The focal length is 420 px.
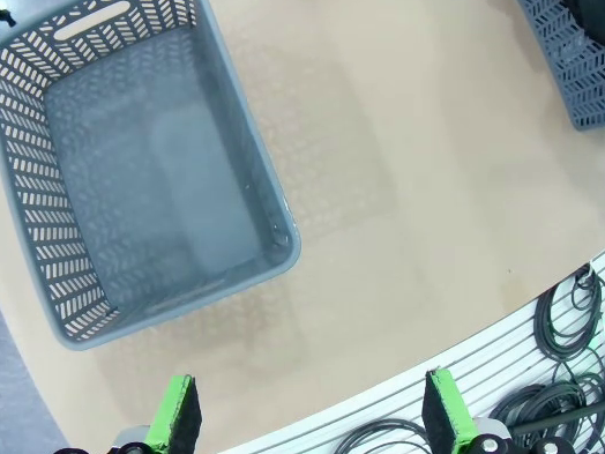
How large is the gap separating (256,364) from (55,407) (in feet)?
0.856

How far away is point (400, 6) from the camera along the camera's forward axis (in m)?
0.469

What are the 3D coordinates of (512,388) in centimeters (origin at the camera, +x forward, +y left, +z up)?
(64.0, -37.4, -28.2)

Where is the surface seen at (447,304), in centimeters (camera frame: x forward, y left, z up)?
(47.2, -17.3, -9.1)

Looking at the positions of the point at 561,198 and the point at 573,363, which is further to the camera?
the point at 573,363

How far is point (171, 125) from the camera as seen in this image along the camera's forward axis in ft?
1.418

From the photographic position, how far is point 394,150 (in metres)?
0.465

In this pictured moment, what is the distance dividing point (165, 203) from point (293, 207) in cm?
13.8

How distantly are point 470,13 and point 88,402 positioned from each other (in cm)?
69.2

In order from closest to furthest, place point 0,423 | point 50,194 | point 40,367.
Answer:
1. point 50,194
2. point 40,367
3. point 0,423

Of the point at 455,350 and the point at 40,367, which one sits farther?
the point at 455,350

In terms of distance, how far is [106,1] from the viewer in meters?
0.330

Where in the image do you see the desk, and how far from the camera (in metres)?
(418, 177), 0.468 metres

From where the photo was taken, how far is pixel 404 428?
0.602 m

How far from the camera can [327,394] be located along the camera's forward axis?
45.4cm

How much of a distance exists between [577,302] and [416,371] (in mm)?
343

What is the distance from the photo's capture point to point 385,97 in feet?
1.524

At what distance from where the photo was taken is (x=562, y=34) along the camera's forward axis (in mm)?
440
